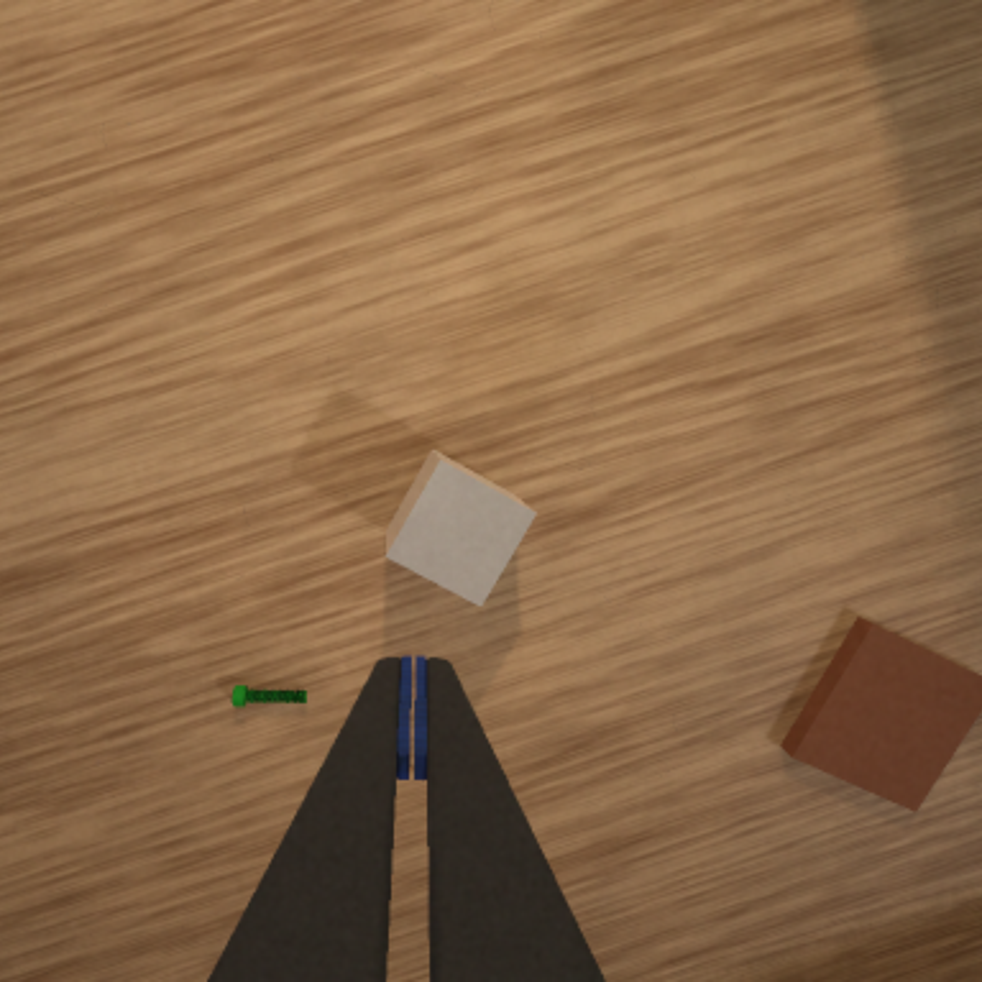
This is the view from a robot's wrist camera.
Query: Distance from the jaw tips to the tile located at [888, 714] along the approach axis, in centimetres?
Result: About 13.8 centimetres.
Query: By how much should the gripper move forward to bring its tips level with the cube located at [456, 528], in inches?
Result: The cube located at [456, 528] is 4.2 inches ahead.
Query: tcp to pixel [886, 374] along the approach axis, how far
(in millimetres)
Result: Still 169 millimetres.
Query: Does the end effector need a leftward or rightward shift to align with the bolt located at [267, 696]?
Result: Left, I think.
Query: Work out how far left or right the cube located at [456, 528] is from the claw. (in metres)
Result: Approximately 0.015 metres to the right.
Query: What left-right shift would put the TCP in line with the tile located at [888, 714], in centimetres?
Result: 22.8 centimetres to the right, approximately.
